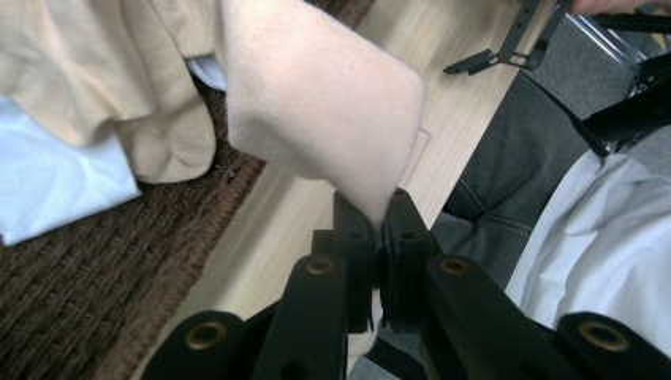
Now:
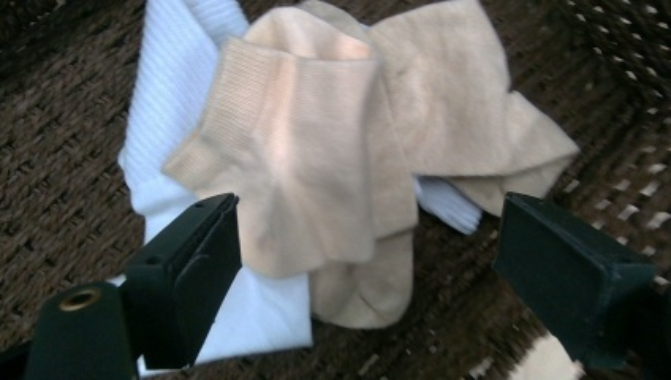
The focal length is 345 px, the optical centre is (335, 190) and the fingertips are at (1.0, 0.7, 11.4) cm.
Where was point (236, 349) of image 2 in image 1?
[83, 211]
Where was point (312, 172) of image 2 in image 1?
[79, 52]
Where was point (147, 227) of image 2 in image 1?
out of view
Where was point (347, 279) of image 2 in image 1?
[161, 146]
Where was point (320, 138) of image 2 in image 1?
[74, 27]
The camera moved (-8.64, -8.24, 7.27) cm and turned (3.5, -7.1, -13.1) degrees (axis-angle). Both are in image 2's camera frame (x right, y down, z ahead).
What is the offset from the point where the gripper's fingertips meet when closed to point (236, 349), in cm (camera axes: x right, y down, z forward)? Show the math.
In image 1: (83, 211)
Lens distortion: small
Without the rotation = (83, 211) rotated by (-3.5, 7.1, 13.1) degrees = (142, 181)
Shift in y = 181 - 349 = -168 px
Pixels from centre = 181 - 190 = -9 px
Depth = (focal length * move down - pixels from centre * move ahead) / shift = (345 * (-8.24) - (-9) * 7.27) / (-168) = (-2842.8 - (-65.43)) / (-168) = -2777.37 / (-168) = 16.5 cm
Right of the camera = (x - centre x) * depth / focal length = (236 - 335) * 16.5 / 345 = -4.7 cm
Down from the camera = (y - centre y) * depth / focal length = (349 - 190) * 16.5 / 345 = 7.6 cm
Offset = (right, down, depth) - fingertips = (-4.7, 7.6, 16.5) - (1.0, 0.7, 11.4) = (-5.7, 6.9, 5.1) cm
Would closing now pinch that exact spot? no
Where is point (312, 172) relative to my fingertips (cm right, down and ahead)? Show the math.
In image 1: (79, 52)
Lens distortion: small
Without the rotation = (79, 52) rotated by (-3.5, 7.1, 13.1) degrees = (176, 40)
Shift in x = 176 - 312 = -136 px
Pixels from centre = 176 - 335 = -159 px
Depth = (focal length * move right - pixels from centre * move ahead) / shift = (345 * (-8.64) - (-159) * 7.27) / (-136) = (-2980.8 - (-1155.93)) / (-136) = -1824.87 / (-136) = 13.4 cm
Right of the camera = (x - centre x) * depth / focal length = (312 - 335) * 13.4 / 345 = -0.9 cm
Down from the camera = (y - centre y) * depth / focal length = (172 - 190) * 13.4 / 345 = -0.7 cm
Offset = (right, down, depth) - fingertips = (-0.9, -0.7, 13.4) - (1.0, 0.7, 11.4) = (-1.9, -1.4, 2.0) cm
Would closing now pinch that exact spot? no
